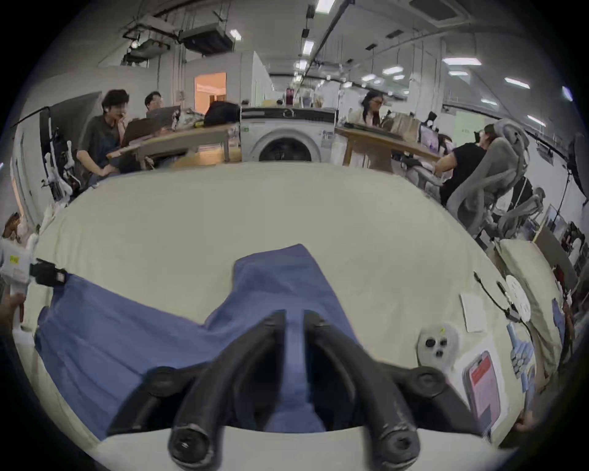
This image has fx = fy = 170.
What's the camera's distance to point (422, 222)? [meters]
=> 0.436 m
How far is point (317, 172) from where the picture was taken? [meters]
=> 0.678 m
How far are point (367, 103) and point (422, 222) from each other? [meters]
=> 1.743 m
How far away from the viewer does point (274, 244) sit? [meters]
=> 0.318 m
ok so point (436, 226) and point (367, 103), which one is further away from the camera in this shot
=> point (367, 103)
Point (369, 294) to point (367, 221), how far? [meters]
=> 0.215 m
